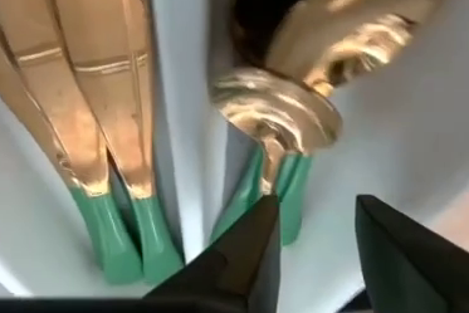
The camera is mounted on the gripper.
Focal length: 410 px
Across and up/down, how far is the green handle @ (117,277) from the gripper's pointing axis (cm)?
8.4 centimeters to the left and 7.1 centimeters down

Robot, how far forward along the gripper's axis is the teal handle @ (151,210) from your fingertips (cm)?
roughly 3.3 centimeters

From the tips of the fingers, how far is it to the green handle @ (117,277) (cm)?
roughly 12.4 centimeters

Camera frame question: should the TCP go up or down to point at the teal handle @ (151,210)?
down

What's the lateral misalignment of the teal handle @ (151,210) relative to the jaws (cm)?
5.5 centimeters to the left

